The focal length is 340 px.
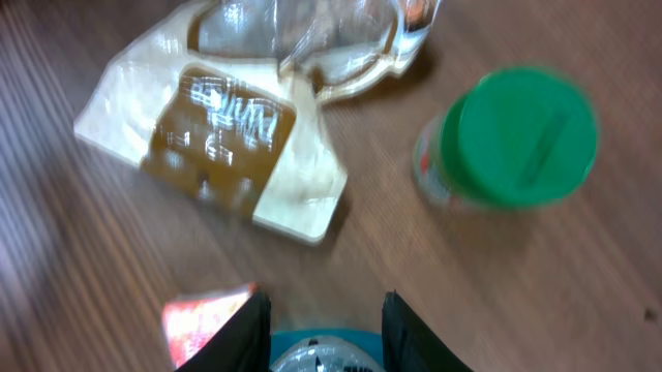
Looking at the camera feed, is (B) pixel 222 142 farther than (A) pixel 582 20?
No

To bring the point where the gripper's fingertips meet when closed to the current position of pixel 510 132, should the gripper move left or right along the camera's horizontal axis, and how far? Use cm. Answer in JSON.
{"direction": "right", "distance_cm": 8.5}

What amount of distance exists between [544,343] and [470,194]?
14.2 centimetres

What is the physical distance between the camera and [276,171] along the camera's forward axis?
0.602 ft

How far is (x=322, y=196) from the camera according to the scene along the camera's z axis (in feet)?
0.624

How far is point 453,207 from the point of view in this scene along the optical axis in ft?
0.730

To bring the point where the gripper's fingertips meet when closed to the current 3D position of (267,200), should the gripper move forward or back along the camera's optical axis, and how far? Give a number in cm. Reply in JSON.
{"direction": "forward", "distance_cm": 8.9}

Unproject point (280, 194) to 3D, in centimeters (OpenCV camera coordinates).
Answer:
(-2.6, 0.5, 18.5)

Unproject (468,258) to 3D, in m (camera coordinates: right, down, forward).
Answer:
(0.097, 0.051, 0.232)

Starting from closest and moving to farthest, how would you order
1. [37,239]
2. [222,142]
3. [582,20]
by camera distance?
1. [222,142]
2. [37,239]
3. [582,20]

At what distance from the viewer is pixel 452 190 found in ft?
0.594

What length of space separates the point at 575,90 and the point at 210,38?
19.7 cm

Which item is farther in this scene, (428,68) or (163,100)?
(428,68)

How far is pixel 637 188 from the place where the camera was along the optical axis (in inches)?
9.42

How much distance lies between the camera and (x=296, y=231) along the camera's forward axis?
18.9 centimetres

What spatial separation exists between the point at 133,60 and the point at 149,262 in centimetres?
13.0

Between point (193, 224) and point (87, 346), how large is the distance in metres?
0.106

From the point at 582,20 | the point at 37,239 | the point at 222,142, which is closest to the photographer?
the point at 222,142

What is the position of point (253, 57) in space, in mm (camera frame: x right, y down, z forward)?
(-42, -72, 189)

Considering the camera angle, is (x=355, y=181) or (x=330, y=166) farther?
(x=355, y=181)

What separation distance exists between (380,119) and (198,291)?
173 mm

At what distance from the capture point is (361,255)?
0.231m

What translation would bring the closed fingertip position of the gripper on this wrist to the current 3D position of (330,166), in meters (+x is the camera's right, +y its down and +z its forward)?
(0.002, -0.045, 0.094)

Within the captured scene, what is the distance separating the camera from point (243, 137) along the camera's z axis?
7.18 inches

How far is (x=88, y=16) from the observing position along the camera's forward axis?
243 mm

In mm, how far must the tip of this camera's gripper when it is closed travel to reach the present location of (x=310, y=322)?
144

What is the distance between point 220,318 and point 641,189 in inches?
11.86
